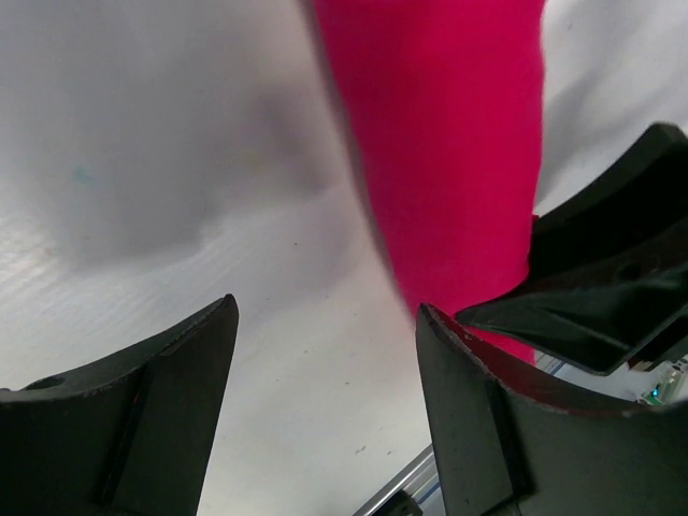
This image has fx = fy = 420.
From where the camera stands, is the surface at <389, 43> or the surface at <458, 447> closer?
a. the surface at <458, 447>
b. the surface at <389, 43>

a. the surface at <458, 447>

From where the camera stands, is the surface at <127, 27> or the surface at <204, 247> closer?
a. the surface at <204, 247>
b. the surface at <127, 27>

b. the surface at <127, 27>

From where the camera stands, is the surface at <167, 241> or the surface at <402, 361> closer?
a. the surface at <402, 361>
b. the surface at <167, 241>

b. the surface at <167, 241>

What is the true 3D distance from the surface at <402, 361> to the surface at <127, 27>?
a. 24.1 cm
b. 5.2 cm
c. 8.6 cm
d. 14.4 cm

a. 24.1 cm

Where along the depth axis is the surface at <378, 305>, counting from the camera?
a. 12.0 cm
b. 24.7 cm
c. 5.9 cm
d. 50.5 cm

b. 24.7 cm

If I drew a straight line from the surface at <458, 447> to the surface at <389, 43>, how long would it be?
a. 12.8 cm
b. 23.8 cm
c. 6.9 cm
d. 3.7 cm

a. 12.8 cm

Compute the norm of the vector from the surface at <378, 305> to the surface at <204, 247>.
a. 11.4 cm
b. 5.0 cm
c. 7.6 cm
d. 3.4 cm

a. 11.4 cm

